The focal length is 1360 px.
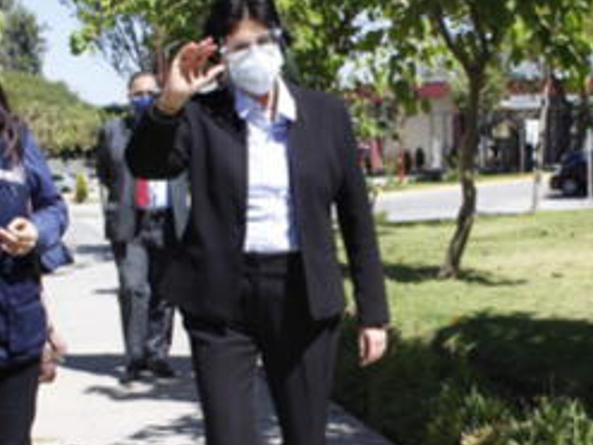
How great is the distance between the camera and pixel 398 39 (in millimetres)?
12706

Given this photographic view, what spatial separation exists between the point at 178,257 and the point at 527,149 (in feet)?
201

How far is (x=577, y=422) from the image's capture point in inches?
218

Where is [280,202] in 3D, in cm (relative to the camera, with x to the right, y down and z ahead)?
(-5, -6, 432)

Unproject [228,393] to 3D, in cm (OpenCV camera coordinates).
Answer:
(-21, 54, 427)

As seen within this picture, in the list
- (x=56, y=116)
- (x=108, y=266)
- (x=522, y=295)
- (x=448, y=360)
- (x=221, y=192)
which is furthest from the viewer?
(x=56, y=116)

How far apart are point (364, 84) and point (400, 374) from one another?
864 centimetres

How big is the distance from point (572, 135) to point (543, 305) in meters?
50.9

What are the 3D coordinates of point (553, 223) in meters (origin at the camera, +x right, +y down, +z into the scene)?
(4.05, 0.02, 21.21)

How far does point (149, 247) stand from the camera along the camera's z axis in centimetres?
879

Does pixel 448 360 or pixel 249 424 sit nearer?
pixel 249 424

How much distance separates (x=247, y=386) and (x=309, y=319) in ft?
0.96

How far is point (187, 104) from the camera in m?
4.36

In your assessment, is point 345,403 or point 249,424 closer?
point 249,424

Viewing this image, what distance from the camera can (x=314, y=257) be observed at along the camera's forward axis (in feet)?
14.1

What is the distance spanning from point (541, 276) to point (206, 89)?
919 centimetres

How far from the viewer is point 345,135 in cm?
452

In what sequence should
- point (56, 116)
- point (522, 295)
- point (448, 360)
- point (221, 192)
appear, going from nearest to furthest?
point (221, 192) → point (448, 360) → point (522, 295) → point (56, 116)

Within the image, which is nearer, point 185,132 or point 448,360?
point 185,132

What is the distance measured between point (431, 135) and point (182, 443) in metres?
60.5

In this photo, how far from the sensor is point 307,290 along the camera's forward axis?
429 cm

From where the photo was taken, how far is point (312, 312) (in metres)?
4.30

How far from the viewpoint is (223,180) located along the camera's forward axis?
4.29 meters
